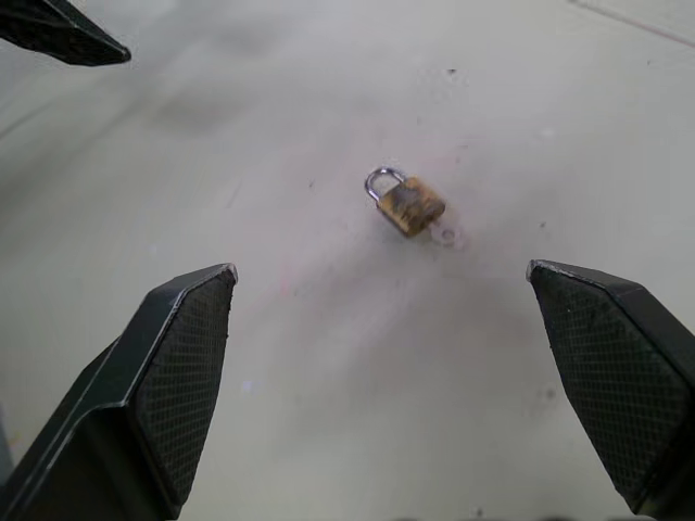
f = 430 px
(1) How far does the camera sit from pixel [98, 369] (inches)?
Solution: The range from the camera to pixel [98, 369] is 2.4 in.
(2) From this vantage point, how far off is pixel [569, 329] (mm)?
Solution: In this image, the depth of pixel [569, 329] is roughly 86 mm.
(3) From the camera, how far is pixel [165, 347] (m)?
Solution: From the lens, pixel [165, 347] is about 0.065 m away.
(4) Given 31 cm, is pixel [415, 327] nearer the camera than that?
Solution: yes
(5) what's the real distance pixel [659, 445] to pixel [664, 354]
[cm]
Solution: Pixel [659, 445] and pixel [664, 354] are 1.3 cm apart.
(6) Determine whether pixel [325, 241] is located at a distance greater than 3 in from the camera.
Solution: yes
